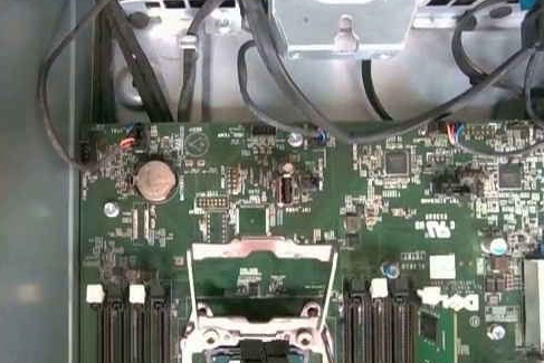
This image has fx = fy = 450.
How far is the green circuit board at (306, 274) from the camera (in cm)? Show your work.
True size ≈ 22.5 cm
Edges: (81, 271), (522, 277)
Size in pixels = √((522 − 81)² + (277 − 271)²) = 441 px
Depth = focal length × true size / size in pixels = 450 × 22.5 / 441 = 23.0 cm
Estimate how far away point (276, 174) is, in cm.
22.7
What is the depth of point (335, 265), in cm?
22.4
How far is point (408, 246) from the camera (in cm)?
22.5
